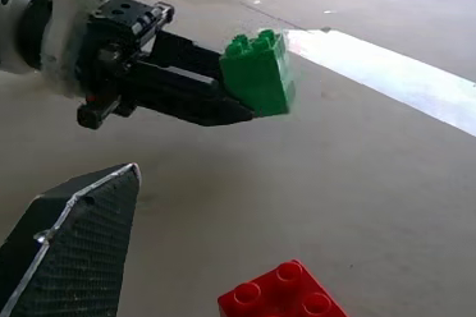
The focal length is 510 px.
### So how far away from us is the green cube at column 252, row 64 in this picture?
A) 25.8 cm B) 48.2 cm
A

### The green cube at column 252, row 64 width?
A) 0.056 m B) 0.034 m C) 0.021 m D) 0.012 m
B

